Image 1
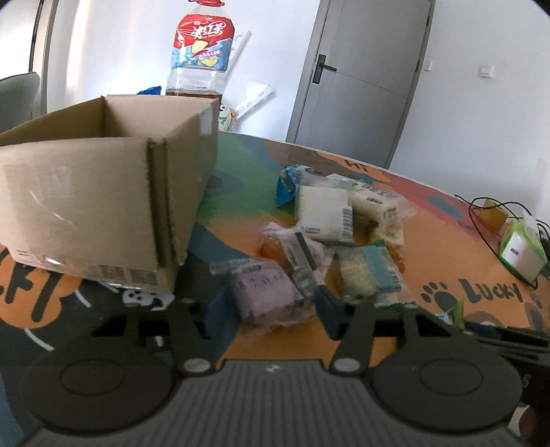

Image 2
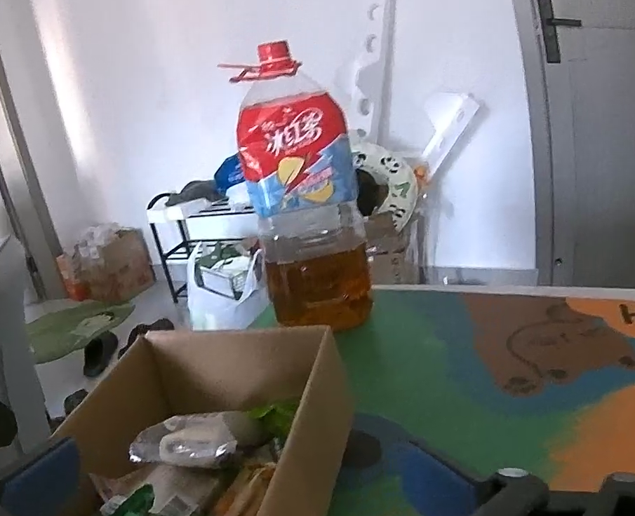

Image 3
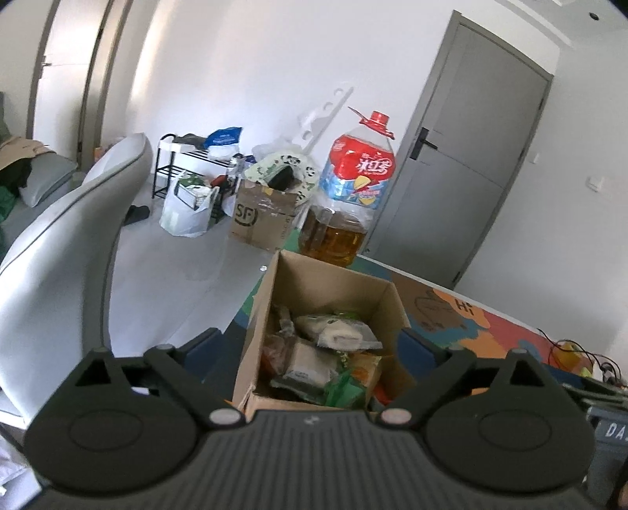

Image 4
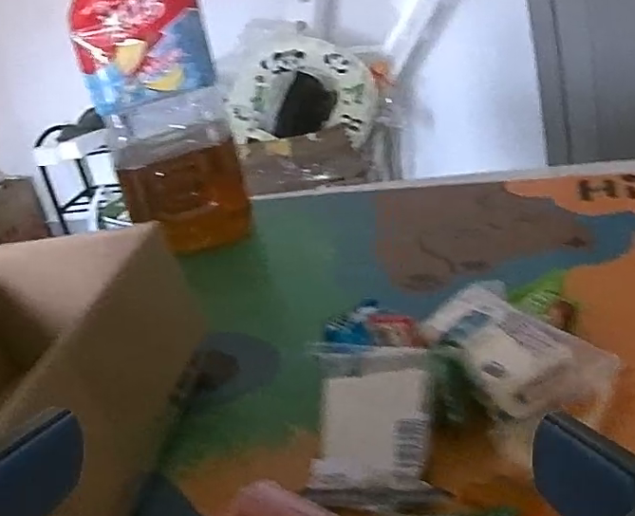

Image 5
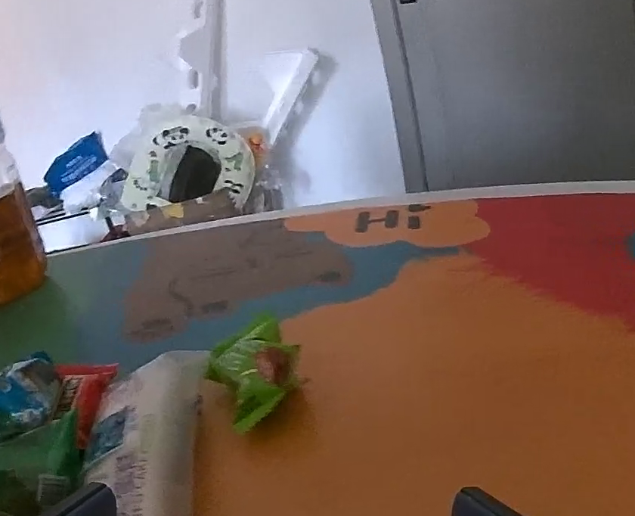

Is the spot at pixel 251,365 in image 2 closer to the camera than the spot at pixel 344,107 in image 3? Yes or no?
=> Yes.
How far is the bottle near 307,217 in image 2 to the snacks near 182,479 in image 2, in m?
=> 0.278 meters.
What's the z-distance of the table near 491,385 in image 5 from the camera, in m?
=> 0.226 meters.
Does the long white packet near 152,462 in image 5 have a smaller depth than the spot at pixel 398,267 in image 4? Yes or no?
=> Yes.
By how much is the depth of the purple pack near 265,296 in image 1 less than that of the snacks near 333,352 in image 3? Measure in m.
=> 0.155 meters.
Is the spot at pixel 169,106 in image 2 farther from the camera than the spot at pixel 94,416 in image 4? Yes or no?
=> Yes.
